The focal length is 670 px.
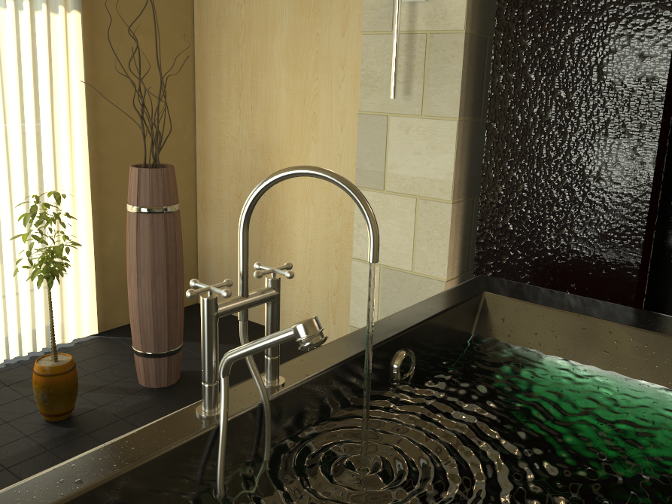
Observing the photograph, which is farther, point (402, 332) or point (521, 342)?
point (521, 342)

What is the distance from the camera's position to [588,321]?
5.99ft

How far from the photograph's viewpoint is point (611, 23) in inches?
81.5

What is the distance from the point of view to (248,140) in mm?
3586

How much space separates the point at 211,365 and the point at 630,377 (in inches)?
44.2

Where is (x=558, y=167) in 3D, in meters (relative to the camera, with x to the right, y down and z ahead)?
(0.76, -0.29, 2.25)

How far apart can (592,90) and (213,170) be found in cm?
226

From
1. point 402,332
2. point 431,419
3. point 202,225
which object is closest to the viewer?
point 431,419

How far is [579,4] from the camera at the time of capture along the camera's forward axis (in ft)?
6.94

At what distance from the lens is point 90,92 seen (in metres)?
3.29

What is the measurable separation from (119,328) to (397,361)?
7.89ft

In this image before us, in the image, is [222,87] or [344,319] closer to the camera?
[344,319]

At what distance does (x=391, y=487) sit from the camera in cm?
122

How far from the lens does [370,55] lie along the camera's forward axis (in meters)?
2.62

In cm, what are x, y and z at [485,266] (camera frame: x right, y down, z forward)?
(56, 5, 249)

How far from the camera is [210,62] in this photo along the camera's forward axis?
3664mm

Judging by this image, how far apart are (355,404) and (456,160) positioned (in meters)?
1.24

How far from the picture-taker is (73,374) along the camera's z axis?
105 inches

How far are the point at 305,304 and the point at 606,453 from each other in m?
2.29

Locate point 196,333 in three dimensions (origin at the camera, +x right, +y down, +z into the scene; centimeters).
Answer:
(-75, 44, 362)

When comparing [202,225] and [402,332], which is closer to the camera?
[402,332]

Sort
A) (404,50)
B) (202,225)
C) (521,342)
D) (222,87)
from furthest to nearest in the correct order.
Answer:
(202,225)
(222,87)
(404,50)
(521,342)

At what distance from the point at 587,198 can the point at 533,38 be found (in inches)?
22.5
